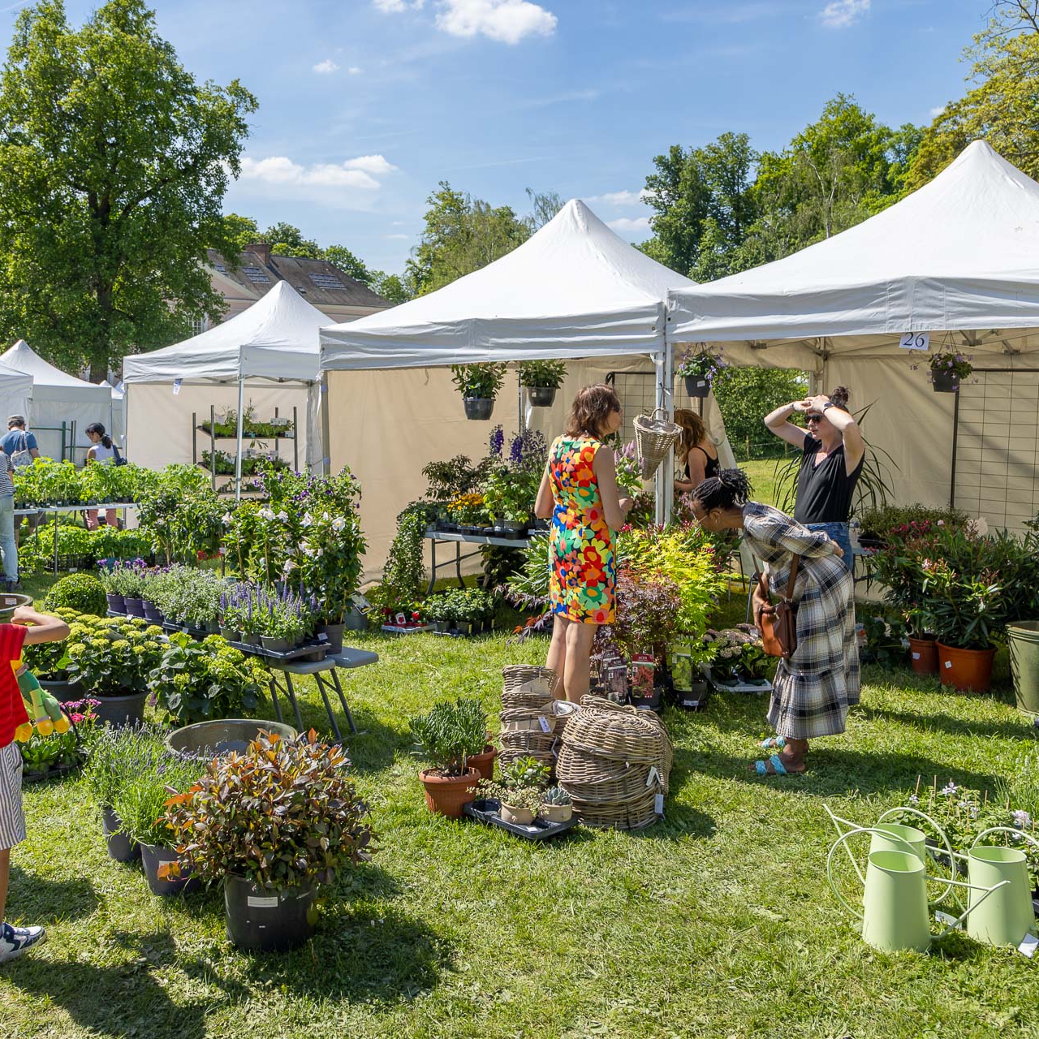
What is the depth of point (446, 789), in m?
4.11
